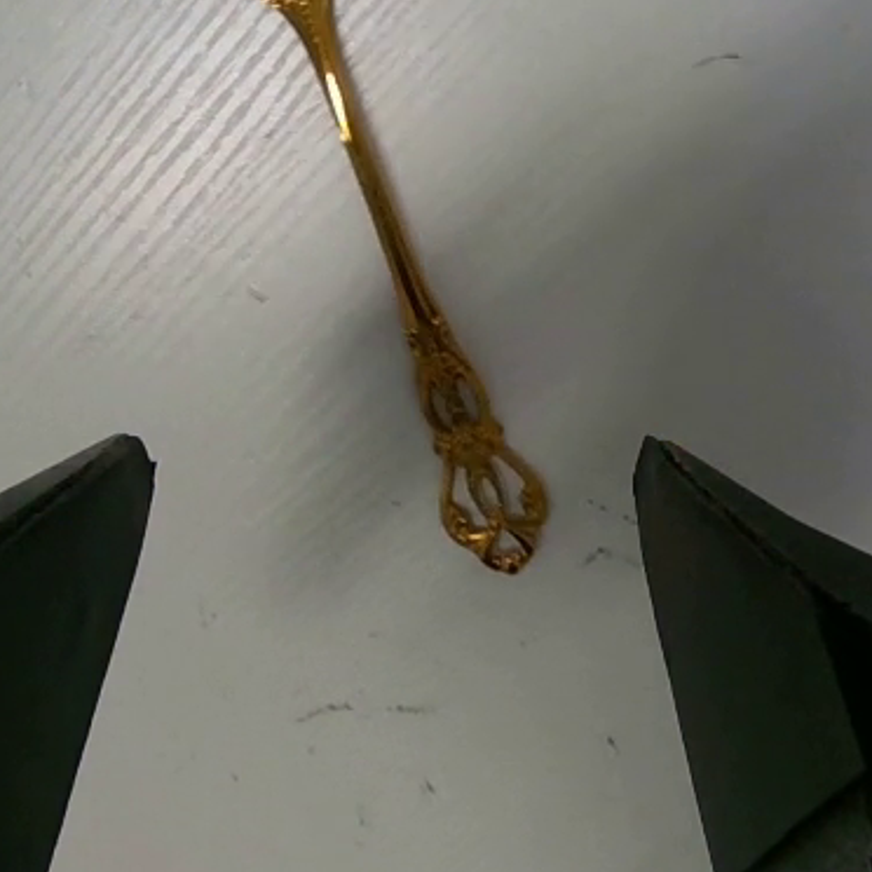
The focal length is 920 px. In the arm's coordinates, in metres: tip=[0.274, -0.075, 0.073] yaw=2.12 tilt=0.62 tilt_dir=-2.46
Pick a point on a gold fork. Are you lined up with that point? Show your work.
Gold fork: pixel (369, 179)
Going straight down, the gripper lands at: (429, 357)
Offset right in the picture: about -0.013 m
Offset up in the picture: about 0.041 m
Picture right, in the arm's axes = (cos(yaw), sin(yaw)) = (cos(2.12), sin(2.12)) = (-0.522, 0.853)
Picture up, in the arm's axes = (-sin(yaw), cos(yaw)) = (-0.853, -0.522)
Move = offset right * picture right + offset up * picture up = -0.013 * (-0.522, 0.853) + 0.041 * (-0.853, -0.522) = (-0.028, -0.032) m
New position = tip + move = (0.274, -0.075) + (-0.028, -0.032) = (0.246, -0.107) m
Length of the move = sqrt((-0.028)^2 + (-0.032)^2) = 0.043 m
Lined up (within 0.02 m)? 0.043 >= 0.02, so no
